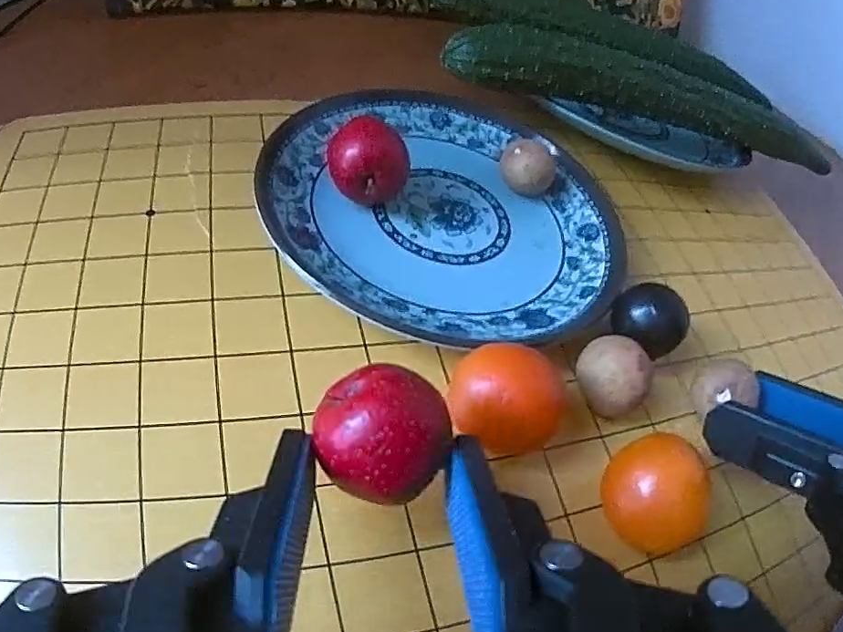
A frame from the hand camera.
Against the patterned plate near <590, 266>, in depth from the camera, the red apple is closer.
If the patterned plate near <590, 266> were picked up and set down at the red apple, it would have traveled across the image to the left.
In image terms, the vertical direction the red apple must move to reach the patterned plate near <590, 266> is up.
